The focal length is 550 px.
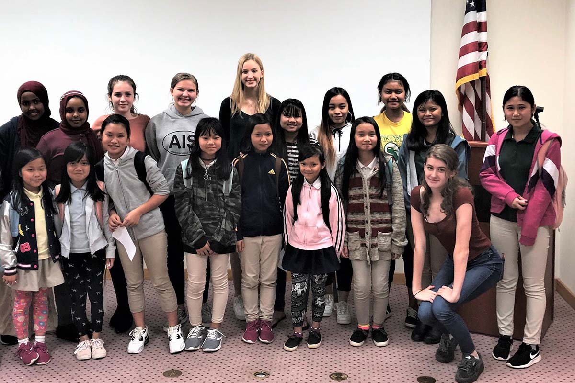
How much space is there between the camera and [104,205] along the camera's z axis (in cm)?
296

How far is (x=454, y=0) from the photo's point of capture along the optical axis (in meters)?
3.89

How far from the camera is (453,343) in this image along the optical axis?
2861 millimetres

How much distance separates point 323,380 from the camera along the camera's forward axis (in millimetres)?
2713

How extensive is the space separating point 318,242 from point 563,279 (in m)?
2.06

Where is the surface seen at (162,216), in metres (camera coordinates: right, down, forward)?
(-0.71, 0.14, 3.09)

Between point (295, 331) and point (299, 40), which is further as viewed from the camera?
point (299, 40)

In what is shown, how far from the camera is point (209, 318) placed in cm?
346

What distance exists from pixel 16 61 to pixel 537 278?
412cm

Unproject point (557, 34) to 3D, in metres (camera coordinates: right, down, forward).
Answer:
(1.89, -1.10, 3.83)

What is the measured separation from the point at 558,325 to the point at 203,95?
116 inches

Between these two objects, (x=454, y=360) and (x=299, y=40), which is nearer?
(x=454, y=360)

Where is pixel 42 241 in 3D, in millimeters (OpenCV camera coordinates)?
(-1282, 262, 2869)

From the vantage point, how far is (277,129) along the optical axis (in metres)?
3.20

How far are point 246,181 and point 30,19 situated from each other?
2.59m

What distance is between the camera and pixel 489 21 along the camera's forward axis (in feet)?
12.7

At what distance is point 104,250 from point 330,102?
1.53 metres

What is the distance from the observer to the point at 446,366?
2859 millimetres

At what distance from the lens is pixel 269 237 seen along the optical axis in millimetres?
3113

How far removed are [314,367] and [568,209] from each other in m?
2.20

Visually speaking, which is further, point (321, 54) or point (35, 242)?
point (321, 54)
